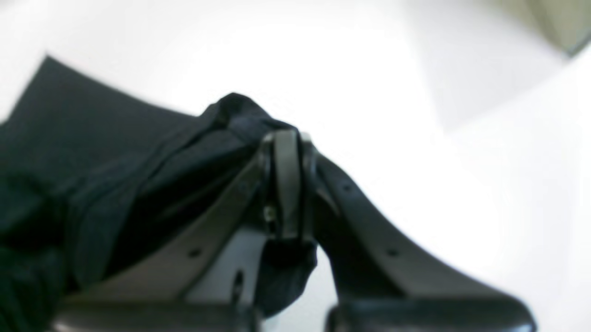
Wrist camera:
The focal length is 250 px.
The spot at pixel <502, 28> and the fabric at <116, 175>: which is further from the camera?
the spot at pixel <502, 28>

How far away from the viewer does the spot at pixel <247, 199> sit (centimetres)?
8 cm

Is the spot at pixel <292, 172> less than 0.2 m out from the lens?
yep

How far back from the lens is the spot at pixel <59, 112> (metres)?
0.23 m

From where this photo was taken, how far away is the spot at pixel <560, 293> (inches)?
8 in

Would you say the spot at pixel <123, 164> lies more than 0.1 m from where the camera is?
yep

